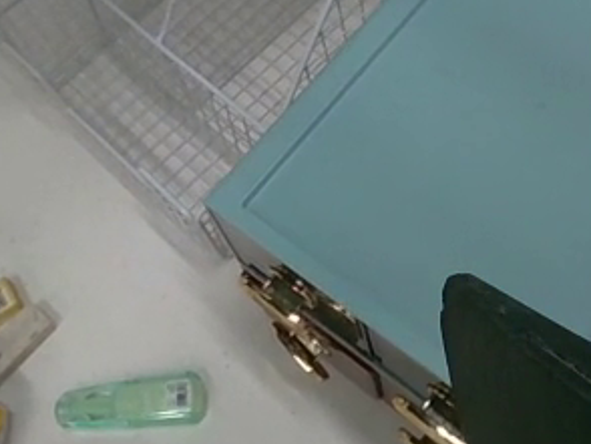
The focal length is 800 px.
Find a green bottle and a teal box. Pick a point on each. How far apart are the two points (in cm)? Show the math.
Green bottle: at (175, 398), depth: about 42.6 cm
Teal box: at (577, 93), depth: about 30.9 cm
Offset in the image plane: about 22.3 cm
Depth offset = 42.6 - 30.9 = 11.7 cm
Straight-line distance = sqrt(offset in the image plane^2 + depth offset^2) = sqrt(22.3^2 + 11.7^2) = 25.2 cm
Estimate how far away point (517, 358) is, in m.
0.109
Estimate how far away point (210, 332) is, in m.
0.453
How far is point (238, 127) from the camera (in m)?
0.510
